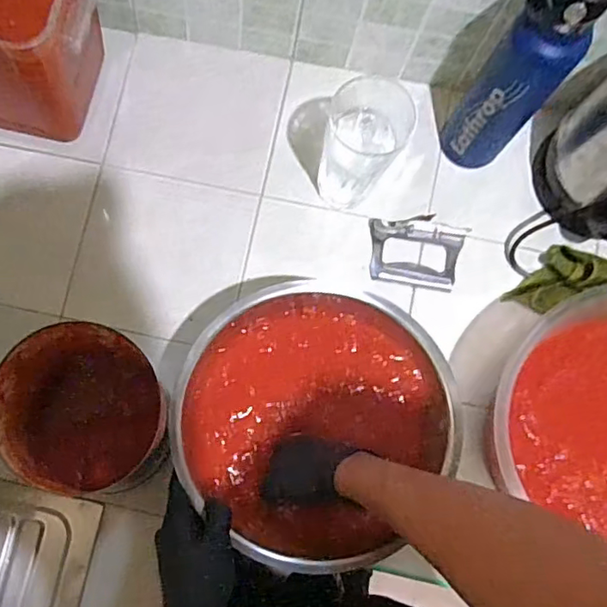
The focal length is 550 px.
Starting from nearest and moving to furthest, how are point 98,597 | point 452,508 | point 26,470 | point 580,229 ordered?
point 452,508
point 26,470
point 98,597
point 580,229

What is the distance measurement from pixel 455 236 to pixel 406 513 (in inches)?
14.93

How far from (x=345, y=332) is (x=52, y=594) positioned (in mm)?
431

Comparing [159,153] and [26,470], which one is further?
[159,153]

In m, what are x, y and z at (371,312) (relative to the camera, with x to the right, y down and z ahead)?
(0.064, 0.016, 0.607)

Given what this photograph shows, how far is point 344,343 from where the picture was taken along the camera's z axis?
23.80 inches

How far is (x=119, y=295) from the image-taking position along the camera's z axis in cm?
64.4

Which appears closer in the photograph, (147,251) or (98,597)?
(98,597)

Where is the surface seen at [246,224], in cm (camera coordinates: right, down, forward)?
(-7.6, -8.8, 69.5)

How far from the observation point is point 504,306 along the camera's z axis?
2.309 feet

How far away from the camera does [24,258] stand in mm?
635

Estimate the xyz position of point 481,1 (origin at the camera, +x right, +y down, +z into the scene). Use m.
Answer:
(0.165, -0.291, 0.664)

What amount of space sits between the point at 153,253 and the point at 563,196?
475mm

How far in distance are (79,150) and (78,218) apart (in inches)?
3.43

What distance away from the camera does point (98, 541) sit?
0.549 meters

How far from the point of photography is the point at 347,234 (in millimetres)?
709

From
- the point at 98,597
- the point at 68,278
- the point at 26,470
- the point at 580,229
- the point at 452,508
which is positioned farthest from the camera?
the point at 580,229

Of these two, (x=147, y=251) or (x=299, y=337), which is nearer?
(x=299, y=337)

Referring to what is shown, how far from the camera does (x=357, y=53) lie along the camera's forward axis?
75.3cm

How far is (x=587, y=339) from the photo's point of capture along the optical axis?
0.635m

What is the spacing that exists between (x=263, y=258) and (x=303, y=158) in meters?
0.136

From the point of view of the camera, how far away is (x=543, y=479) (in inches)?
23.13

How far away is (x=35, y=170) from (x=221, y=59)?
0.892 ft
